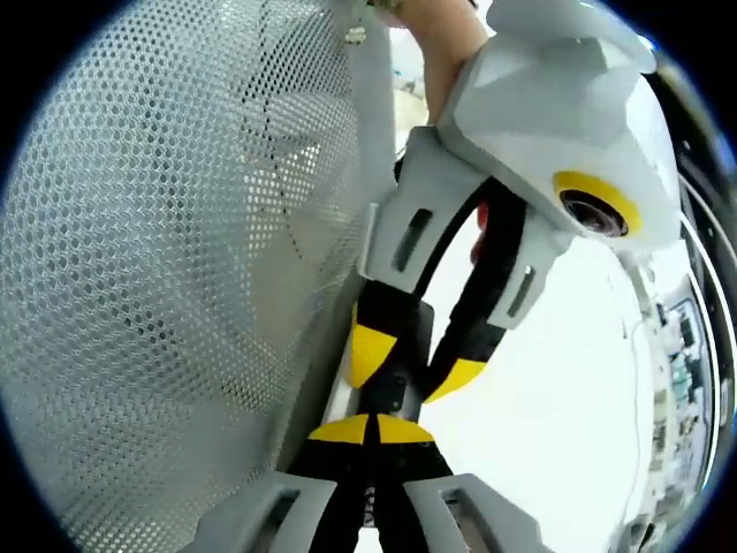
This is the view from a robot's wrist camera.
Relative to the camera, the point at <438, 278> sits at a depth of 20 cm.
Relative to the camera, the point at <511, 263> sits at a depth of 10 cm.
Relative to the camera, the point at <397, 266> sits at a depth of 10 cm.
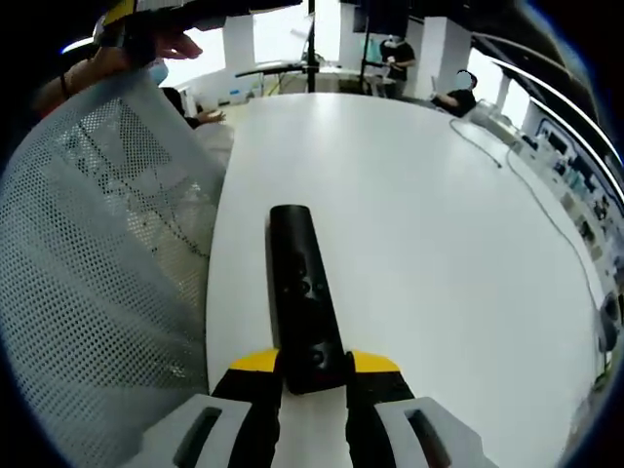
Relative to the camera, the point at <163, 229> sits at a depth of 16 cm.
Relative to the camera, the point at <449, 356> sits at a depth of 12 cm.
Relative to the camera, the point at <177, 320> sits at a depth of 14 cm.
